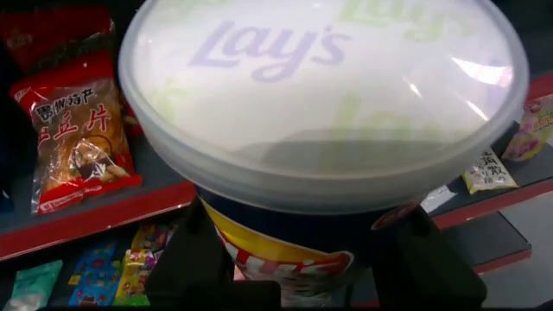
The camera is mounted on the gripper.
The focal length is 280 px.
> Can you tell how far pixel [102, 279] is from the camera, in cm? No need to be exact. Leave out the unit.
80
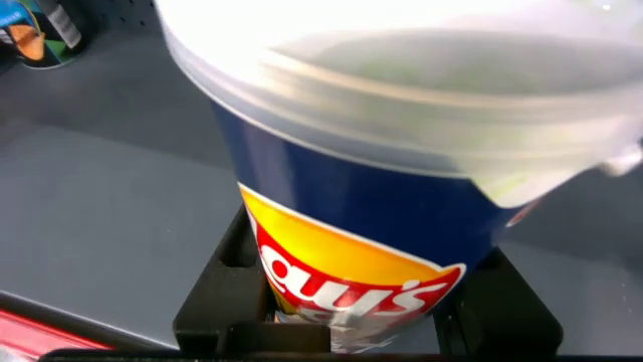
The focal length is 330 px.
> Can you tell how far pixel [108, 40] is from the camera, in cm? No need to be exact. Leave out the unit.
38
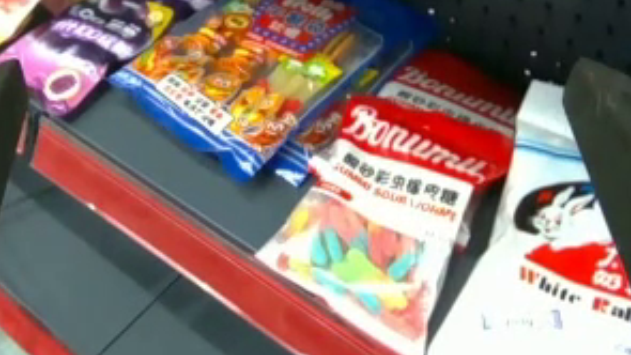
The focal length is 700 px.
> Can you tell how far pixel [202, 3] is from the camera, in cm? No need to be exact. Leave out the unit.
67
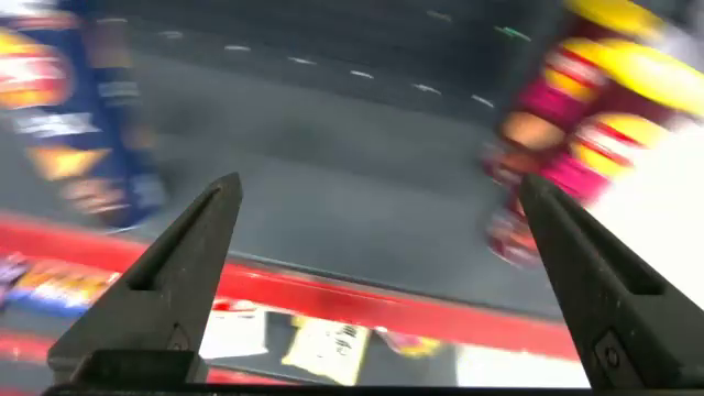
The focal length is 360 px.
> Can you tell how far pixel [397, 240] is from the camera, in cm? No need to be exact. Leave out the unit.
37
